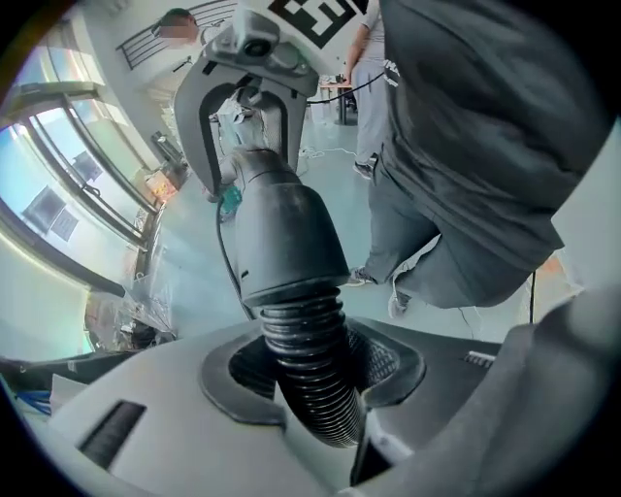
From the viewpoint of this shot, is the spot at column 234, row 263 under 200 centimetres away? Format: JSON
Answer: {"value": true}
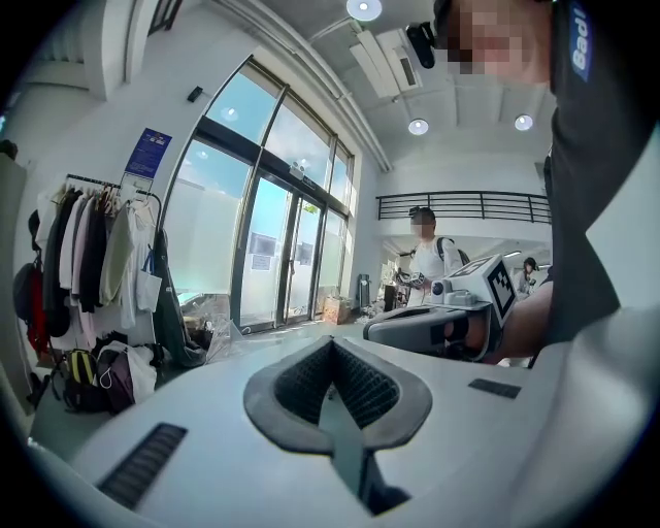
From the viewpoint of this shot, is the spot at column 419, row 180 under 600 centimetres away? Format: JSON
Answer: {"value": true}
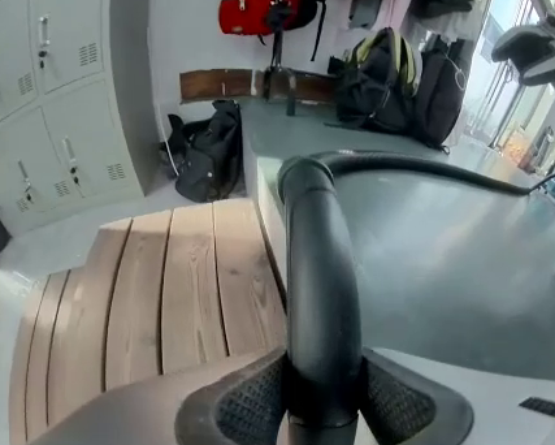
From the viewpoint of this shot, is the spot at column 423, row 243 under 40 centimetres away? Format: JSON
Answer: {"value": true}
